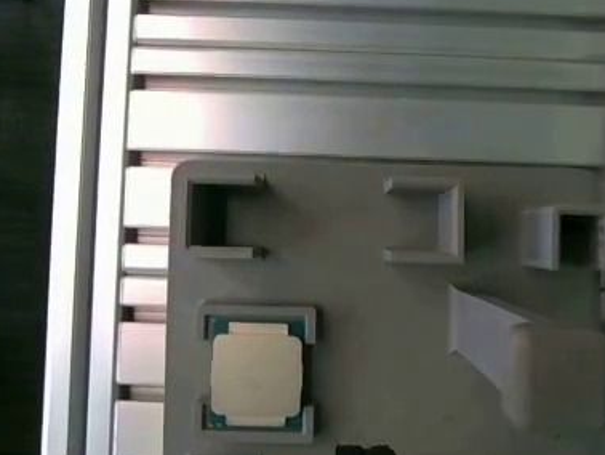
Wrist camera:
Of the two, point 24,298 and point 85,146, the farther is point 24,298.
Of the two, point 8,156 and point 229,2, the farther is point 8,156.
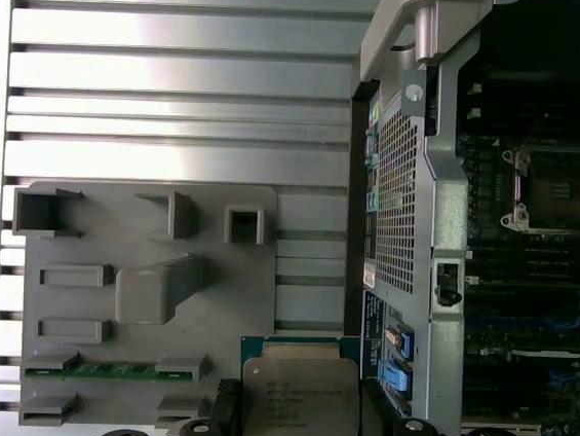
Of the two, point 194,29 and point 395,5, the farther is point 194,29.
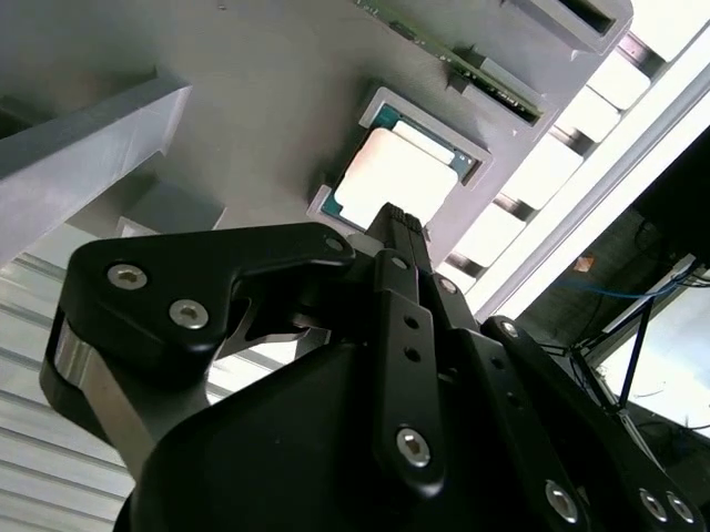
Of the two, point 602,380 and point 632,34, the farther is point 602,380.
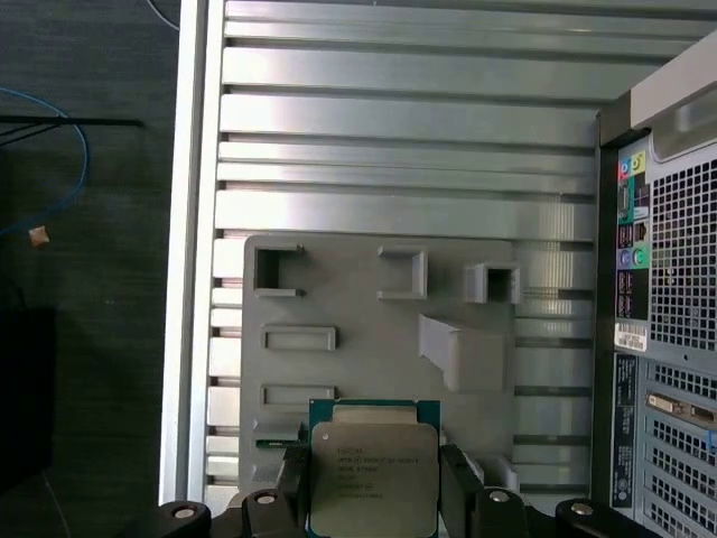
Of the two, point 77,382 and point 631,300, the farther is point 77,382.
